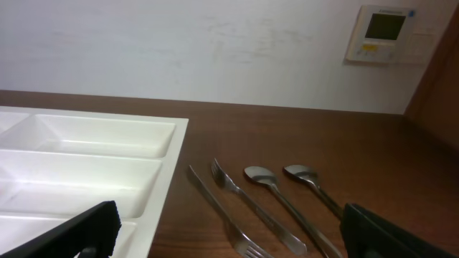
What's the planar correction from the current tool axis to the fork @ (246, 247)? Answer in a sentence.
Translate 2.1 cm to the right and 16.5 cm down.
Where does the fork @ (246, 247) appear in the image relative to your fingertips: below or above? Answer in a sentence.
The fork @ (246, 247) appears below the fingertips in the image.
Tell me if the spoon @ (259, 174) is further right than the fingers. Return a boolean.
True
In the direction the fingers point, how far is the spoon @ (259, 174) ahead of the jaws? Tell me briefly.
24.3 cm.
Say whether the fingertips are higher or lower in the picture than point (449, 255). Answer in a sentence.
In the picture, the fingertips appear higher than point (449, 255).
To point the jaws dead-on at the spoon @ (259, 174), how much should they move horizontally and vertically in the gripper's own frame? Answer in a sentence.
Aligning the claw with the spoon @ (259, 174) in the gripper frame takes 5.0 cm to the right and 15.5 cm down.
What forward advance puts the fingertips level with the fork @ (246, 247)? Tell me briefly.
11.4 cm or so.
